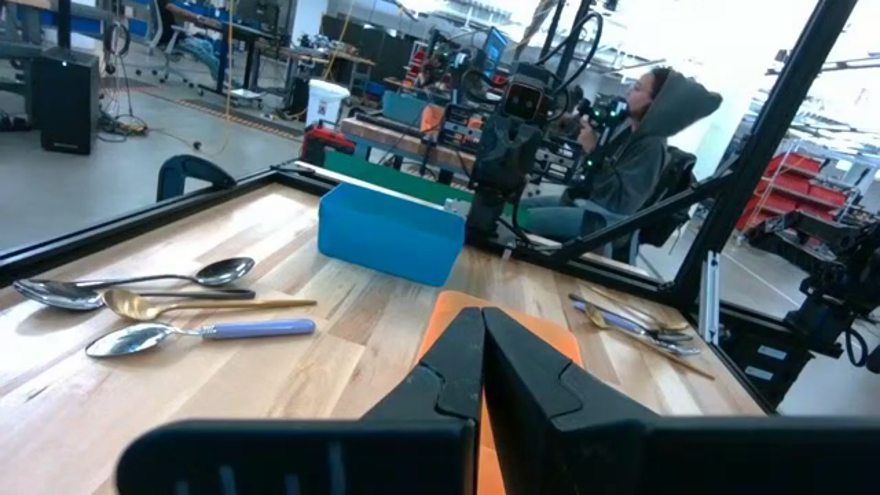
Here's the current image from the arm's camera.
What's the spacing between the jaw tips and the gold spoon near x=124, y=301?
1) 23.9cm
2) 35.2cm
2
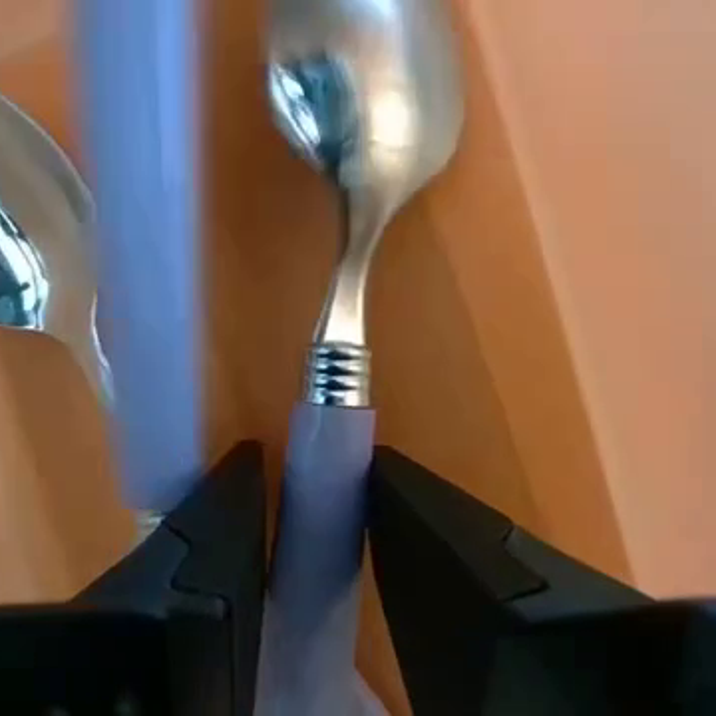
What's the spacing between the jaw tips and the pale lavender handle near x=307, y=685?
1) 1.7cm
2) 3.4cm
2
